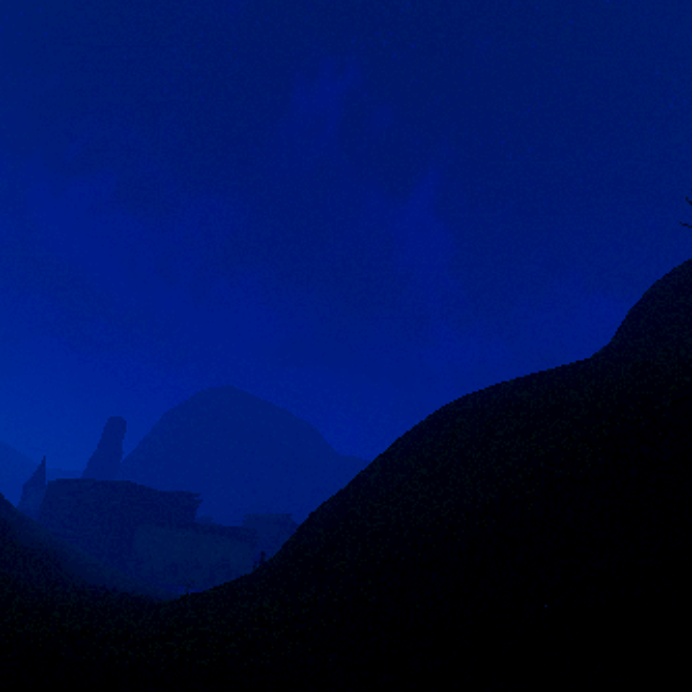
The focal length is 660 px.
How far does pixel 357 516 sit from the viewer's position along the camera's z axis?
2236 centimetres

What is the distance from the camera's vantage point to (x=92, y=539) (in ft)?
255

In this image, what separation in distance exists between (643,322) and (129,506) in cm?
6522

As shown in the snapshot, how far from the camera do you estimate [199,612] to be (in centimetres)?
1880

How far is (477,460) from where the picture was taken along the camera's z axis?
20.6m

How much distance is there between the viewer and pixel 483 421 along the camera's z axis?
23.9 m

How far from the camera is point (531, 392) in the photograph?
2433 centimetres

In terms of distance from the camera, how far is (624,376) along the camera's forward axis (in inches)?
818

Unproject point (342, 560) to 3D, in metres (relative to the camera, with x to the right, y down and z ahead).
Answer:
(-0.09, 6.39, 19.40)

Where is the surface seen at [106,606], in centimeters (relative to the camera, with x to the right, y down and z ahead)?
(-913, 993, 2482)

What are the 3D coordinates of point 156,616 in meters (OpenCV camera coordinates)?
(-5.68, 8.11, 19.46)

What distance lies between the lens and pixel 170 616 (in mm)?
18938

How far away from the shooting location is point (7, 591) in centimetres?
2107
